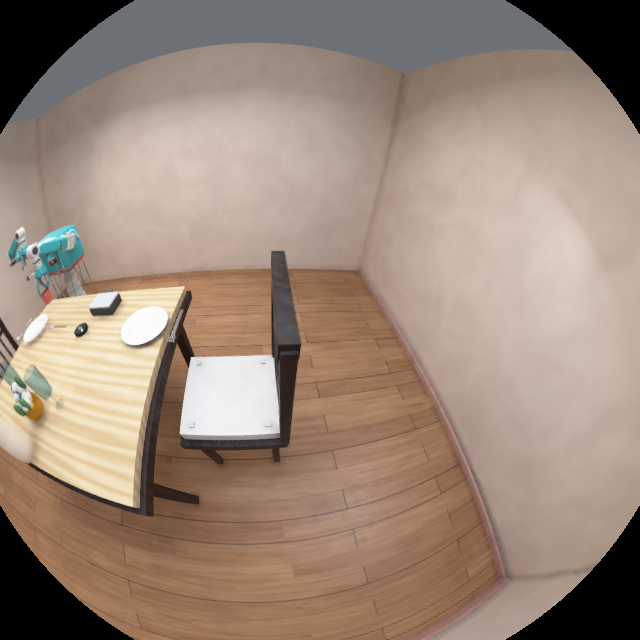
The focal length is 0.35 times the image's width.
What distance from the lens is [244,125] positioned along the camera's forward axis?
4.873 feet

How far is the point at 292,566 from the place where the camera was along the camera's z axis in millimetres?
630

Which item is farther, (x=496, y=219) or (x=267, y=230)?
(x=267, y=230)

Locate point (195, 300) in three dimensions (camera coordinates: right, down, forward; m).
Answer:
(-1.281, -0.201, 2.044)

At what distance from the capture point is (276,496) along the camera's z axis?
94.3 centimetres

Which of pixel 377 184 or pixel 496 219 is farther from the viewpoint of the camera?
pixel 377 184

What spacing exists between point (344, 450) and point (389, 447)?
0.31m

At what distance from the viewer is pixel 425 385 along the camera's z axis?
1643 mm

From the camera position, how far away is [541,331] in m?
0.73

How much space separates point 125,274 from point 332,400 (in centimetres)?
302.0

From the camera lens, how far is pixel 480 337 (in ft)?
3.82

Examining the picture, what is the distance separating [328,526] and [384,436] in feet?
2.28

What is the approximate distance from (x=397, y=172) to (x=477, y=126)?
1.09 m

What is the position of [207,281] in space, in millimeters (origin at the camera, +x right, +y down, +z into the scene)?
(-1293, -443, 2314)

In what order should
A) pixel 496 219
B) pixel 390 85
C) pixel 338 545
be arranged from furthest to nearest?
1. pixel 390 85
2. pixel 496 219
3. pixel 338 545

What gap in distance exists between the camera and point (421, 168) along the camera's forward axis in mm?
1503

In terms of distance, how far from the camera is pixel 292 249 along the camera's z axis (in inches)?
101.17

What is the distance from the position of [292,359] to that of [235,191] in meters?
2.24

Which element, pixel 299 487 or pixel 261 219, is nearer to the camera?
pixel 299 487

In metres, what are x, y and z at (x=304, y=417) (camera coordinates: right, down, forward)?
(-0.101, 0.635, 1.356)

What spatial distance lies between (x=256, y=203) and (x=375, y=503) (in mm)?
2765

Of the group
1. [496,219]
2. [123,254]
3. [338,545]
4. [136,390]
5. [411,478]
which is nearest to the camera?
[136,390]

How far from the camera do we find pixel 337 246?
2.66m
